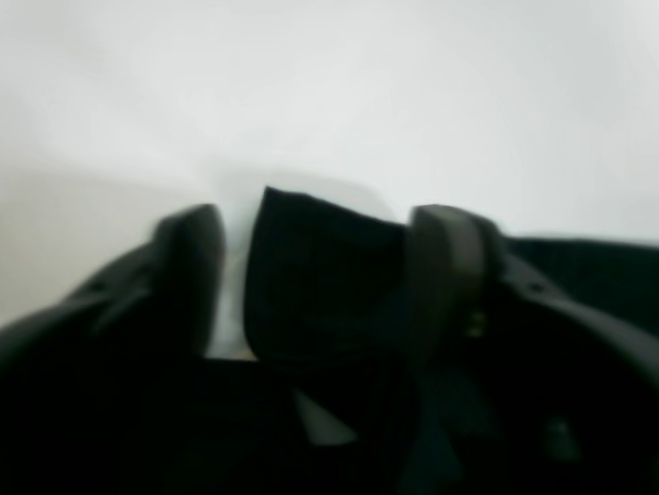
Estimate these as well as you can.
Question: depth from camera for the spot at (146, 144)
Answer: 117 mm

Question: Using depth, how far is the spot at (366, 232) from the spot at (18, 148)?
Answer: 113 mm

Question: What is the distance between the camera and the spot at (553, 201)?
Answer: 123 mm

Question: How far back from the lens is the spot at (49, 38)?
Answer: 114 mm

